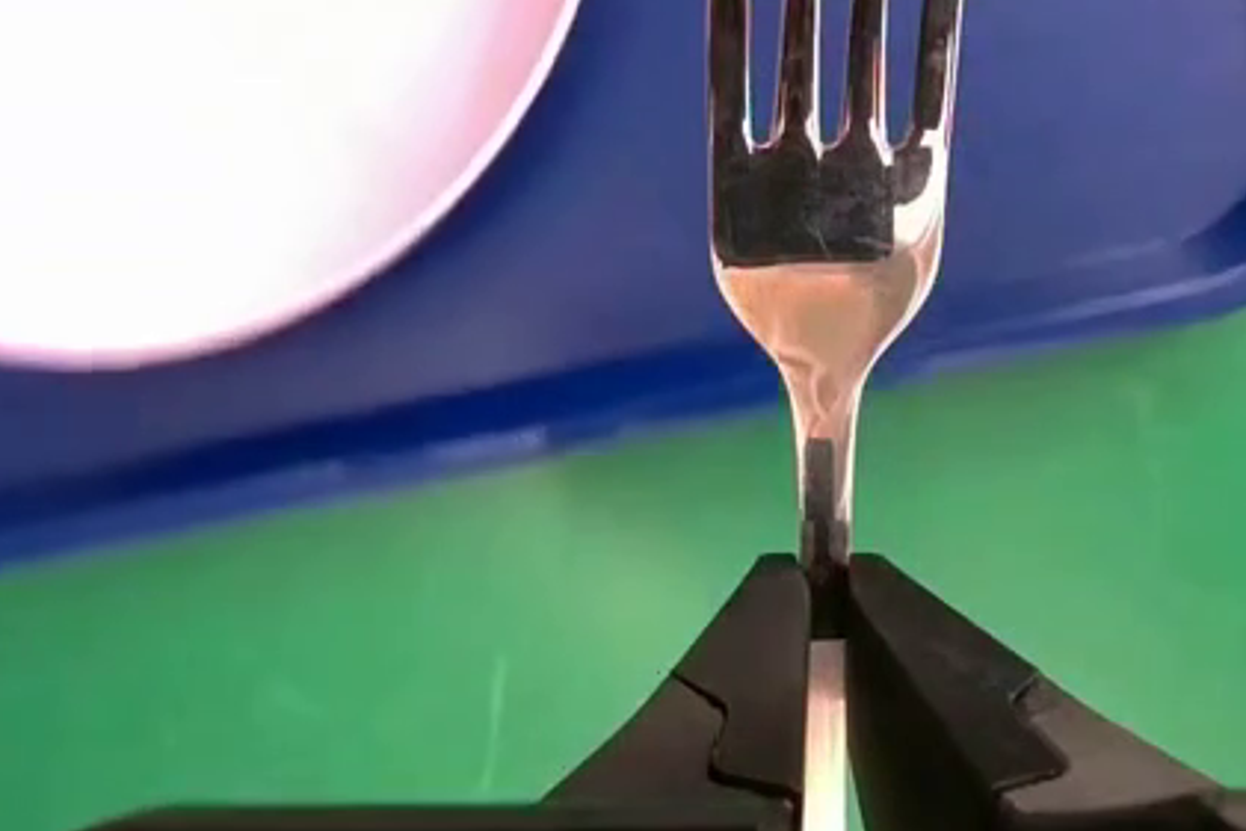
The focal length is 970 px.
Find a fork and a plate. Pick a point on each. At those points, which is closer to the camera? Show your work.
Fork: pixel (824, 208), depth: about 9.7 cm
Plate: pixel (158, 113), depth: about 25.2 cm
Compare the depths: 9.7 < 25.2
Answer: fork
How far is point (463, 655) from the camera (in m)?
0.276
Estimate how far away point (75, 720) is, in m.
0.271
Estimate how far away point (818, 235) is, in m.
0.097
